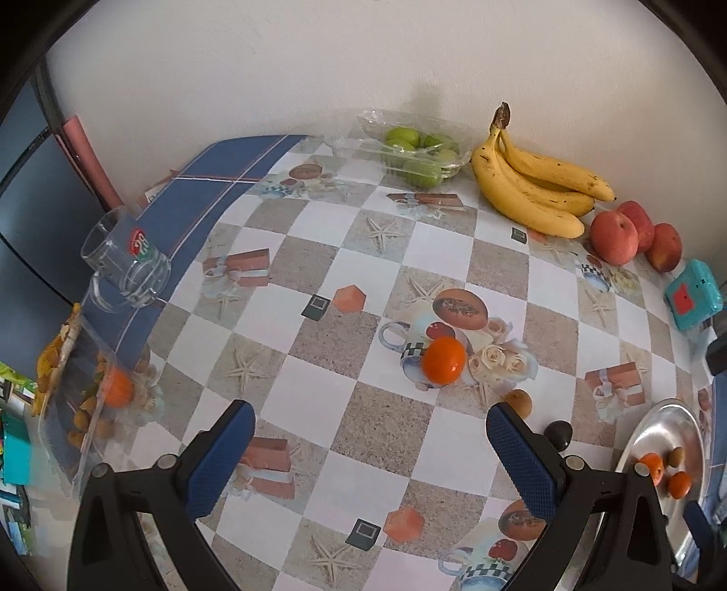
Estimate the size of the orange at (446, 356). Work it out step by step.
Real span ≈ 3.6 cm
Endpoints: (430, 380), (458, 341)
Span in pixels = √((458 − 430)² + (380 − 341)²) = 48 px
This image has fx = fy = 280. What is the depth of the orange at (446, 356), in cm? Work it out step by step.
Distance = focal length × real span ÷ span in pixels = 280 × 3.6 ÷ 48 = 21.0 cm
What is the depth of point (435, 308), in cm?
25.1
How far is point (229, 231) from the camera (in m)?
0.31
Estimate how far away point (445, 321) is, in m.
0.24
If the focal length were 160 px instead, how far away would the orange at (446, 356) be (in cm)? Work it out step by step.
Distance = focal length × real span ÷ span in pixels = 160 × 3.6 ÷ 48 = 12.0 cm
